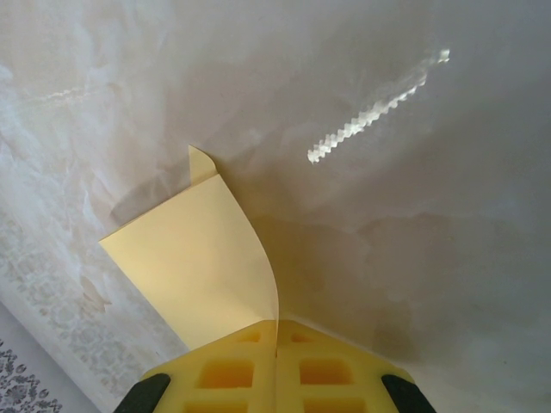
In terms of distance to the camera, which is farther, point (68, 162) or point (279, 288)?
point (68, 162)

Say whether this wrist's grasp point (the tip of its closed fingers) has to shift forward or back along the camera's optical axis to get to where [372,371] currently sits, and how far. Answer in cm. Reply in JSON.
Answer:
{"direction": "back", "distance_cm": 2.9}

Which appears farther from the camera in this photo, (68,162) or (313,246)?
(68,162)

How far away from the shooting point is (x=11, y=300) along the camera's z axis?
1.581 feet

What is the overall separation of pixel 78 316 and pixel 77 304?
2.9cm

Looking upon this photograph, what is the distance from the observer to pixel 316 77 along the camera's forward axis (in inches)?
2.43

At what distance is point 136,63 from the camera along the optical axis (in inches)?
3.38

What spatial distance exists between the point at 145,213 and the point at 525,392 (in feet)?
0.375

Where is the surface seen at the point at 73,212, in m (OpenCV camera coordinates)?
(-0.098, 0.001, 0.163)

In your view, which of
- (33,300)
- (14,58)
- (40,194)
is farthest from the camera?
(33,300)

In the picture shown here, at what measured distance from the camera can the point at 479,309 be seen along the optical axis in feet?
0.221

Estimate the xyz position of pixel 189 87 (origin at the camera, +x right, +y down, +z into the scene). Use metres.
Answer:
(-0.020, -0.029, 0.080)

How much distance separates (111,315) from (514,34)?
0.243m

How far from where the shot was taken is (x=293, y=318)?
105 mm

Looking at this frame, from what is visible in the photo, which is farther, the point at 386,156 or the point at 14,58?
the point at 14,58

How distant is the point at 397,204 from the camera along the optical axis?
6.6cm

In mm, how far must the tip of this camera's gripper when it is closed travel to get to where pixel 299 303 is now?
12

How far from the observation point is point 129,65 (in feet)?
0.288

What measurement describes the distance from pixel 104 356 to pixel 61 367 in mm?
373

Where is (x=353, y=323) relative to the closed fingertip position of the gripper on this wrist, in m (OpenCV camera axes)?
(0.020, -0.005, -0.002)

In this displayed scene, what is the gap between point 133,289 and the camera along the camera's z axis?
0.568ft

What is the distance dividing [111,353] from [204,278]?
23.0 cm

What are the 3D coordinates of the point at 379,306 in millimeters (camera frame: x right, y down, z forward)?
(25, 24, 82)

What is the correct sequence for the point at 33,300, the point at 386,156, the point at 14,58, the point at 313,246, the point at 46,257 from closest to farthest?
the point at 386,156
the point at 313,246
the point at 14,58
the point at 46,257
the point at 33,300

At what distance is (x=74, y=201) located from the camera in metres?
0.156

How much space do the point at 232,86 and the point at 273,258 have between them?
0.047 metres

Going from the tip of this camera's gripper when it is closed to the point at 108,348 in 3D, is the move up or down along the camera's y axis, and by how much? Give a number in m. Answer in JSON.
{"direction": "down", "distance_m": 0.082}
